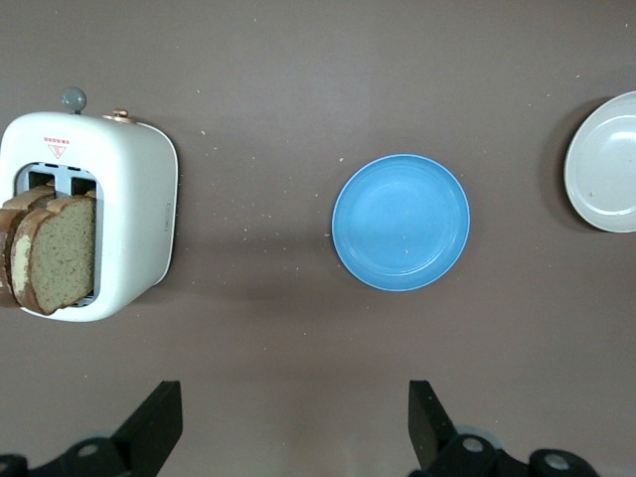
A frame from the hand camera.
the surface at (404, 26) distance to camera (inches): 20.3
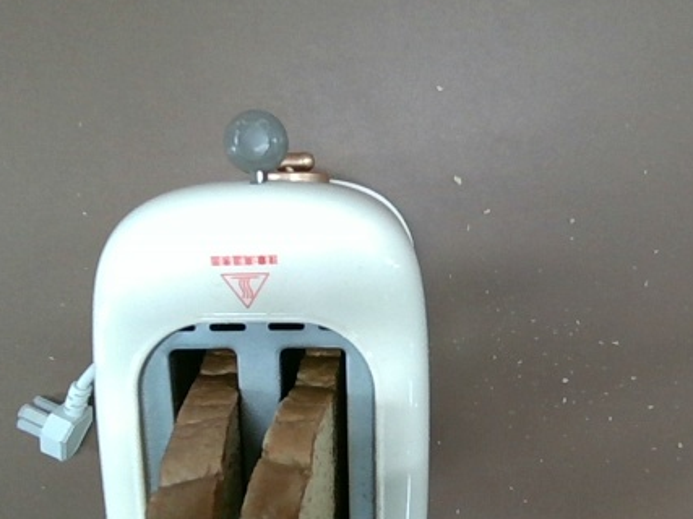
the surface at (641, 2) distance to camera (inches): 14.7
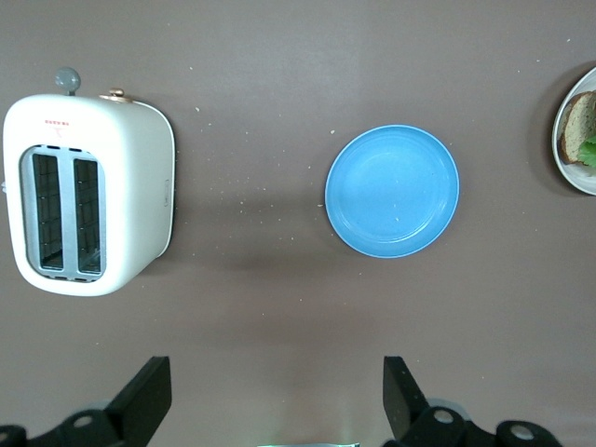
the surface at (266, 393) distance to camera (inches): 25.5
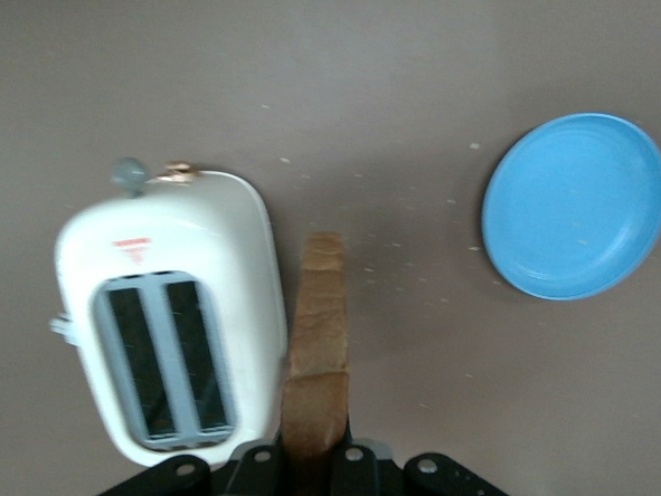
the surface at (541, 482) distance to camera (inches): 22.3
